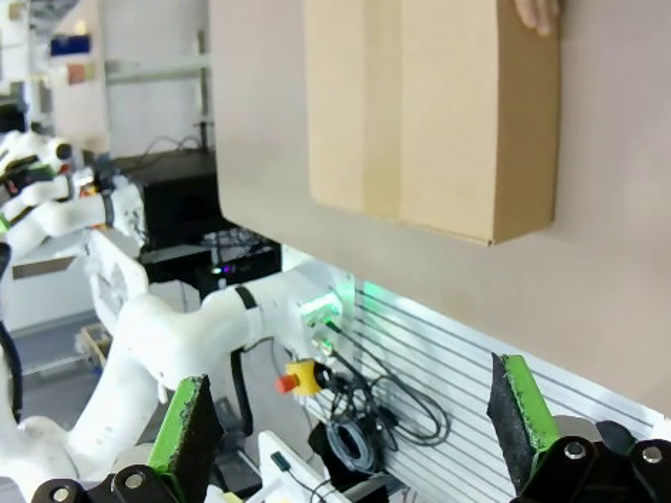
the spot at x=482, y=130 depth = 0.388 m.
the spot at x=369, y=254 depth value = 0.698 m.
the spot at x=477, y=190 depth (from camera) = 0.405 m.
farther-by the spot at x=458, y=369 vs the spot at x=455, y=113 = 0.400 m.
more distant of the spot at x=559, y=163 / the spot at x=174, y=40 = The spot at x=174, y=40.
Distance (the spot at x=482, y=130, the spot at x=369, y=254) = 0.332 m.
